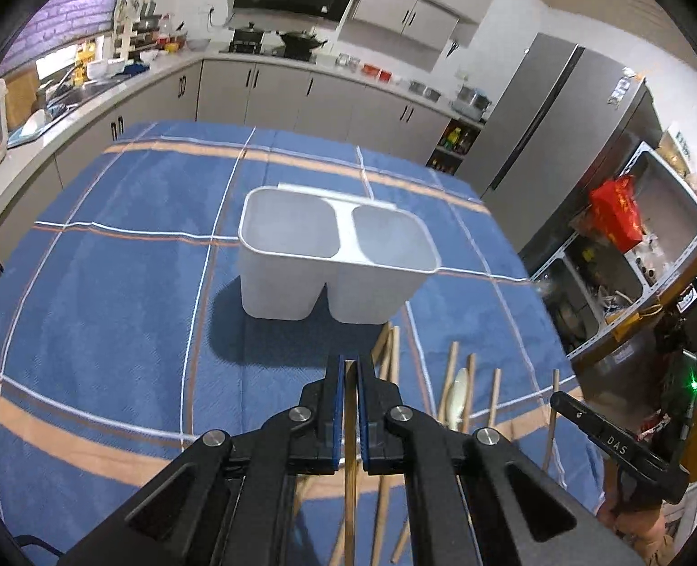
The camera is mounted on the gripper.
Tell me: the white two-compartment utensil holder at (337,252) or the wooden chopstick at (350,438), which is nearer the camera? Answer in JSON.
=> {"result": "wooden chopstick"}
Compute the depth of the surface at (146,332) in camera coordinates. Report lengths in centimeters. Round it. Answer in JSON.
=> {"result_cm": 19}
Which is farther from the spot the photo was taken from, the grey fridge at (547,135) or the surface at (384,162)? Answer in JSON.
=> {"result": "grey fridge at (547,135)"}
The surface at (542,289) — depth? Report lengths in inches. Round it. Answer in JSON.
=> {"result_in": 57}
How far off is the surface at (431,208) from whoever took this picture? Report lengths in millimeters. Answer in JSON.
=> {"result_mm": 472}
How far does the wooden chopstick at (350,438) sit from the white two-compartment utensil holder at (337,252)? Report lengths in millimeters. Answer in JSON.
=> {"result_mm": 119}
